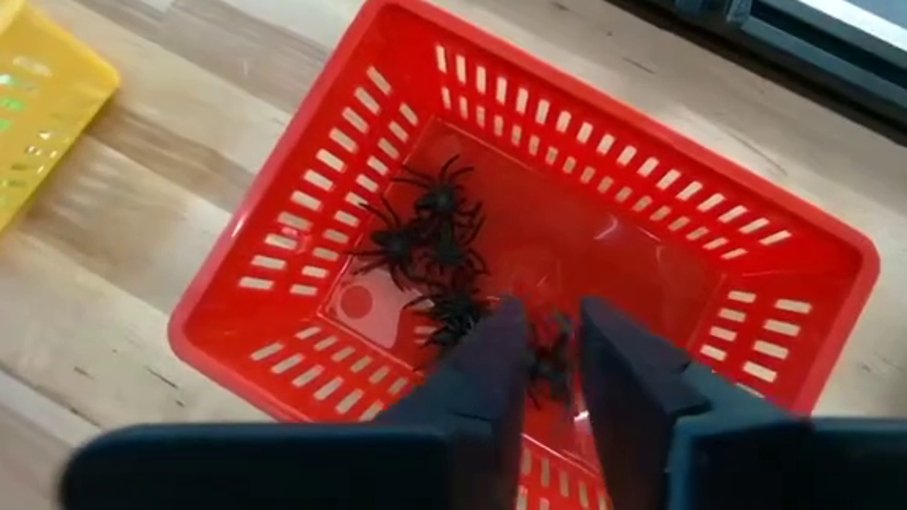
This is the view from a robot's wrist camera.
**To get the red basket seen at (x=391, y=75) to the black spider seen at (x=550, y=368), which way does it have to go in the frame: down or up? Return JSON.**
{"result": "down"}

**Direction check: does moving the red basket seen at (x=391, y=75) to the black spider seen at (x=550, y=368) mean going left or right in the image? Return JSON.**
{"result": "right"}

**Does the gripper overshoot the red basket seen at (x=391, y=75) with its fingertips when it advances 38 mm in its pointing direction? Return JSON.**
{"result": false}

